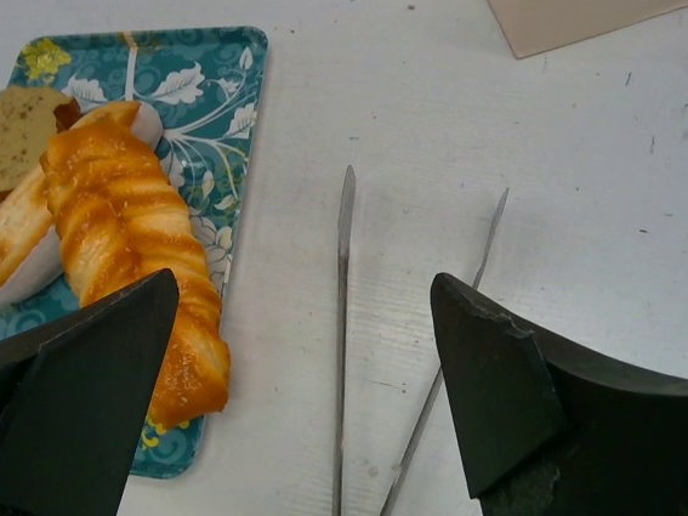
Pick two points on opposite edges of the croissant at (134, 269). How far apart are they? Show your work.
True size ~ 9.2 cm
Edges: (75, 293), (200, 244)
Size in the image = sqrt((200 - 75)**2 + (293 - 244)**2) = 134 px
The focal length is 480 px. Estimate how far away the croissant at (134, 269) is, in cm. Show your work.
Distance = focal length * true size / size in the image = 480 * 9.2 / 134 = 33.0 cm
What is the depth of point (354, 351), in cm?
33.9
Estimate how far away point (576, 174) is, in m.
0.353
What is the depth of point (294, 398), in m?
0.336
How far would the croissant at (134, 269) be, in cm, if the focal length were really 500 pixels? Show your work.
Distance = focal length * true size / size in the image = 500 * 9.2 / 134 = 34.3 cm
